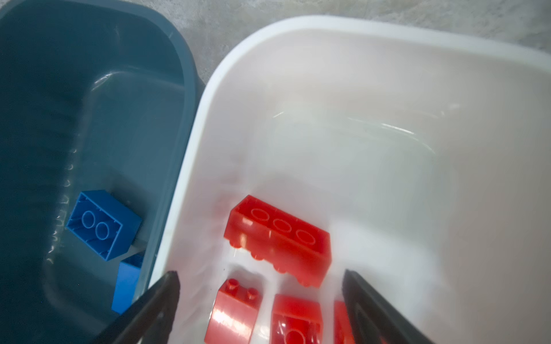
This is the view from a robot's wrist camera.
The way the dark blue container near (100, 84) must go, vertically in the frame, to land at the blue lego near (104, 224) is down.
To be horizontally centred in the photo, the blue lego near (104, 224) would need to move right.
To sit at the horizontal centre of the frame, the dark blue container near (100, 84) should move right.
